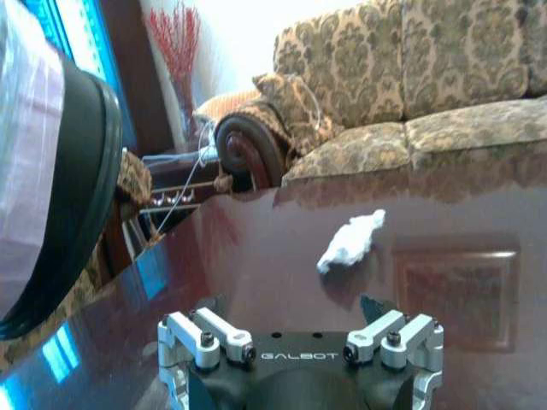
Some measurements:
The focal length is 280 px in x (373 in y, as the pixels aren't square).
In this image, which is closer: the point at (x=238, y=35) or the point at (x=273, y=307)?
the point at (x=273, y=307)
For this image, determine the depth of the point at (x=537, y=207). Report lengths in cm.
43.4 centimeters
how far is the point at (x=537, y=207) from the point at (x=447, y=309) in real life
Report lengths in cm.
26.9 centimeters
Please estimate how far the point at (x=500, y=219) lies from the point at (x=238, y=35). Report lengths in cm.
202.8 centimeters
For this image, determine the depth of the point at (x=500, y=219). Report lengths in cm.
42.8 centimeters
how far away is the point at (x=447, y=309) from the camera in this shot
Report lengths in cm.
30.9 centimeters
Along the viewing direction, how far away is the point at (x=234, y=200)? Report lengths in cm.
81.9 centimeters
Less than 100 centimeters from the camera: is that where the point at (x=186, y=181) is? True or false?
false
